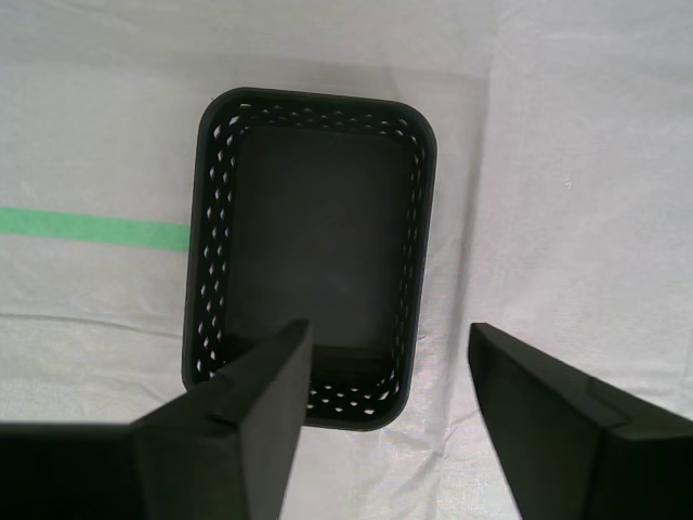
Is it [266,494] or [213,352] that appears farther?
[213,352]

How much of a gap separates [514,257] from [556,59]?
138mm

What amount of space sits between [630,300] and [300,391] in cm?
29.6

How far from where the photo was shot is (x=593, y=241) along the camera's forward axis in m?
0.295

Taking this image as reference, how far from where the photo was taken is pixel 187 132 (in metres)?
0.294

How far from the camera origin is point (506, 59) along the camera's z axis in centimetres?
28.5

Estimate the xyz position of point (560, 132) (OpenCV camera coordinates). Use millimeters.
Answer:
(143, -90, 289)

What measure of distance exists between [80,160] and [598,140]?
363 millimetres

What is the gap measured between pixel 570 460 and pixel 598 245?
27.4 cm

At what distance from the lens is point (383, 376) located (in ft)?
0.973

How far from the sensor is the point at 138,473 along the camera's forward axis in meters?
0.036

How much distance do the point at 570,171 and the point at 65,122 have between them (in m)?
0.355

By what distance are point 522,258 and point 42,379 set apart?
36.3 cm

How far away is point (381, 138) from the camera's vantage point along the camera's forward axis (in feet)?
0.948

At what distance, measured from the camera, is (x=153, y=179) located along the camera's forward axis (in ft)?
0.974

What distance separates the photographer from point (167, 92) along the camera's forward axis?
0.292 m

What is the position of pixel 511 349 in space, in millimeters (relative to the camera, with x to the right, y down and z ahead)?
(33, 18, 87)

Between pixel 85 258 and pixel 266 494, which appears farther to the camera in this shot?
pixel 85 258

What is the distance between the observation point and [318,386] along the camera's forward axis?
29.2cm

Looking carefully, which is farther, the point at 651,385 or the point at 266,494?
the point at 651,385

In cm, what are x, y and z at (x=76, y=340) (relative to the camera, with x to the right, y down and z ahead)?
(-20.5, 5.8, 30.8)
